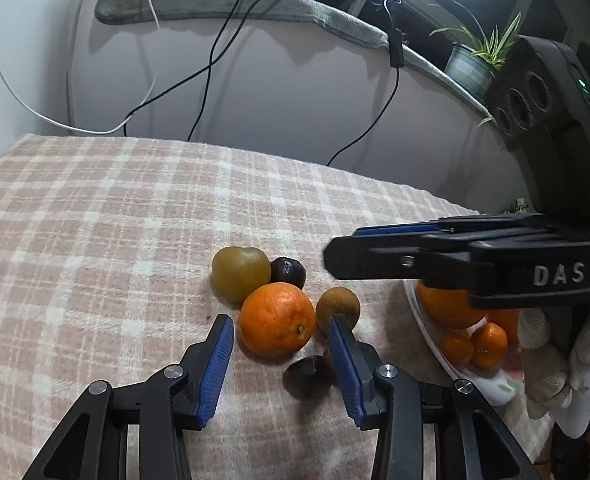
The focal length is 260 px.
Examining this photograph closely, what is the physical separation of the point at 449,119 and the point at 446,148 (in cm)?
7.5

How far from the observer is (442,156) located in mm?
514

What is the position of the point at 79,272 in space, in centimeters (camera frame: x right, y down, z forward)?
(-12.5, 1.7, 11.5)

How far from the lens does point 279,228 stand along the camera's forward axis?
20.1 cm

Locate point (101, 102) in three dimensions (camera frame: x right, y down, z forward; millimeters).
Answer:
(-297, -221, 290)

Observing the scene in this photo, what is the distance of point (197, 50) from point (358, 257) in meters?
0.362

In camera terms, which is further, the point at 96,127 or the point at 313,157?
the point at 313,157

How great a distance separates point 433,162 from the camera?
524mm

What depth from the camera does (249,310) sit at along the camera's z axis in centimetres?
11.8

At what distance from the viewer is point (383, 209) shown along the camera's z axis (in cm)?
28.5

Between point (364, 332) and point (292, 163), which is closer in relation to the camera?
point (364, 332)

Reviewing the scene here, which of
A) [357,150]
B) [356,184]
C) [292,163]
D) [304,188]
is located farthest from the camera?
[357,150]

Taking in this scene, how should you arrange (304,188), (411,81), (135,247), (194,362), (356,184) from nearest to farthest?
(194,362)
(135,247)
(304,188)
(356,184)
(411,81)

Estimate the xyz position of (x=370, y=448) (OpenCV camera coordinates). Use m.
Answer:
(0.044, 0.114, 0.108)

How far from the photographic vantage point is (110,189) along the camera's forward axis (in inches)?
6.45

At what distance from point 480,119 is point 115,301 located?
2.233 feet

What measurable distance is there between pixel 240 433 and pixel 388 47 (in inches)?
18.60

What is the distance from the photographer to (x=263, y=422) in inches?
4.12

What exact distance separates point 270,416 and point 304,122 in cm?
41.7

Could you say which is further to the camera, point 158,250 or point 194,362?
point 158,250

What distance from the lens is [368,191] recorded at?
0.301 m

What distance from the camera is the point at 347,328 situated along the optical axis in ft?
0.340

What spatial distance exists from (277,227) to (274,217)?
0.010 m
